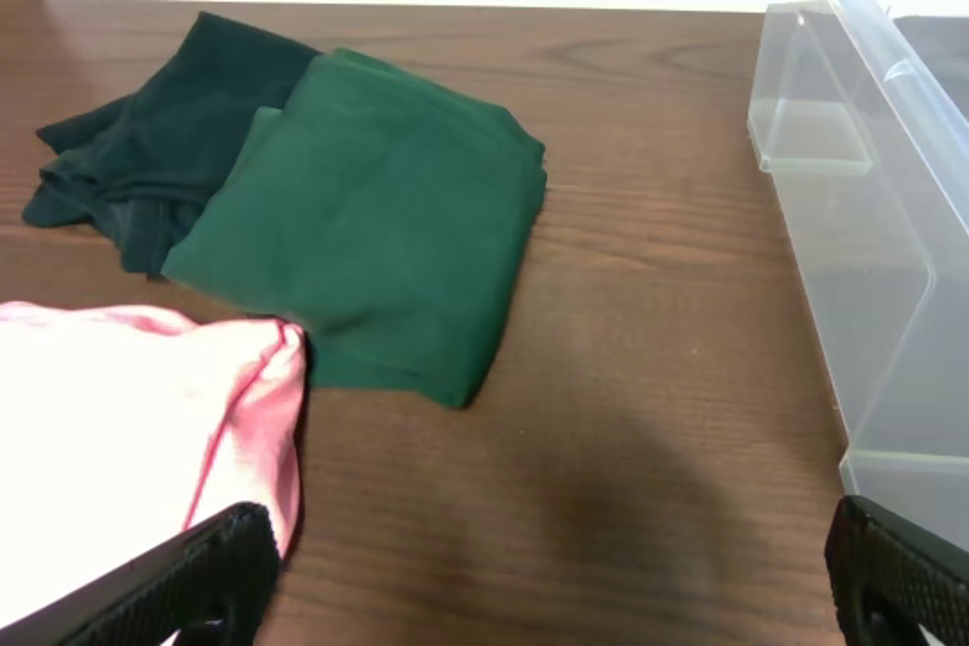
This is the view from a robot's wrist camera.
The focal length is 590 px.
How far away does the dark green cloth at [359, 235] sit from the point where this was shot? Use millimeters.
238mm
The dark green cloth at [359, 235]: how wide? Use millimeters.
124mm
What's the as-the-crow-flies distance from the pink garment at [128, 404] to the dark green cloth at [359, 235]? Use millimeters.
102mm
